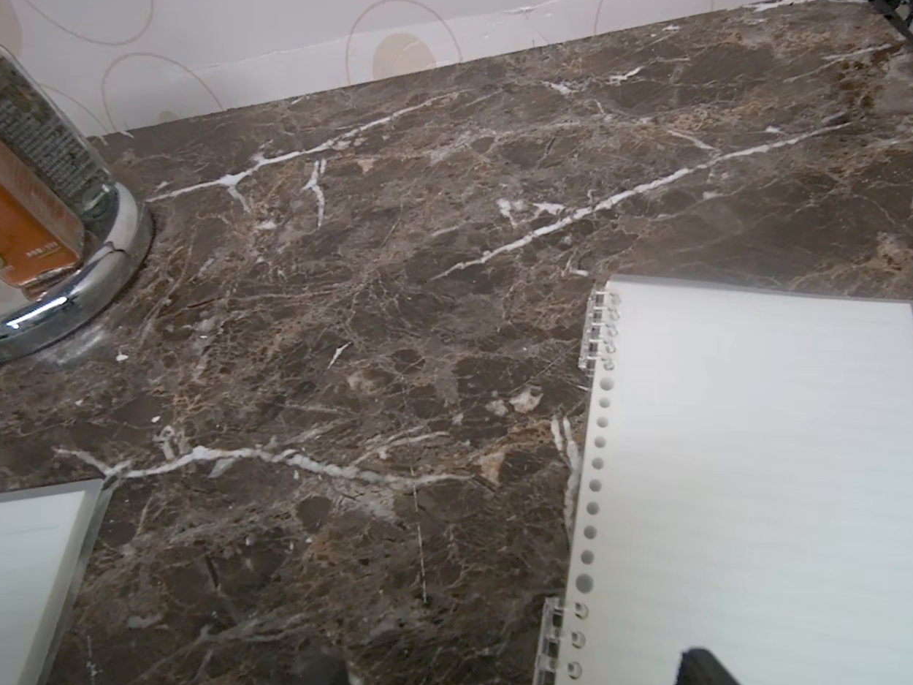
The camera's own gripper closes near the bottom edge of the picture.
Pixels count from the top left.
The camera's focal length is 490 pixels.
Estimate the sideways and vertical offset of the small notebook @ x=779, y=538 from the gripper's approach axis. It's 105mm right and 45mm down.
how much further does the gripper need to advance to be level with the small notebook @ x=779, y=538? I'd say 88mm.
